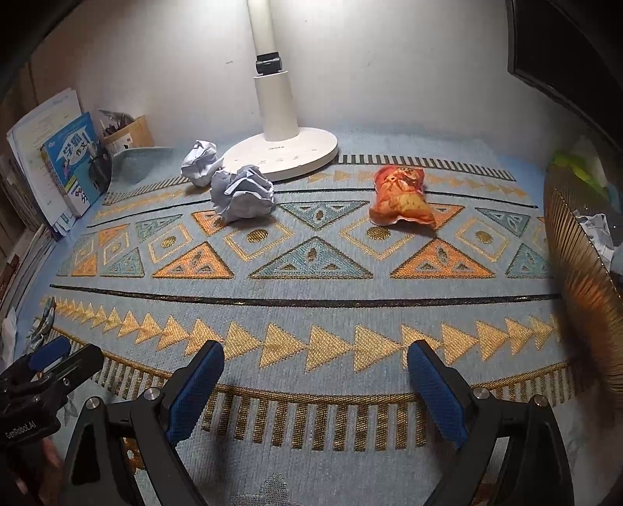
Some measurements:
Estimate depth: the spot at pixel (414, 113). Report lengths in centimetres. No need to be exact. Reply in plain English.
29 cm or so.
What distance is the spot at pixel (169, 351) from the camera at (centimetres)? No need to be exact. Reply in plain English.
I'd estimate 14 cm.
Tell me the distance from the camera to the spot at pixel (340, 250). Report lengths in centimetres. No need to be exact. Reply in plain English.
18 cm.
